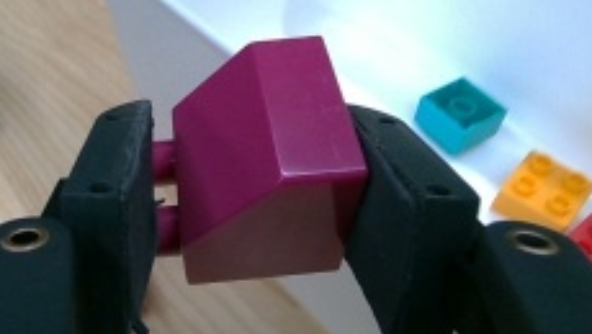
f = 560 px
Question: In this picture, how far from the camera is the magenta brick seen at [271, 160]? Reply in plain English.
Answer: Its depth is about 8.6 centimeters.

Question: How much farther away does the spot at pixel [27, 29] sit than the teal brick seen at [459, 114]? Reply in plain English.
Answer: The spot at pixel [27, 29] sits 7.4 centimeters further back.

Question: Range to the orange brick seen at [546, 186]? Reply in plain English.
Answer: Maybe 28.6 centimeters.

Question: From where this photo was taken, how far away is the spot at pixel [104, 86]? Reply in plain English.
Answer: The camera is 35.2 centimeters from the spot at pixel [104, 86].

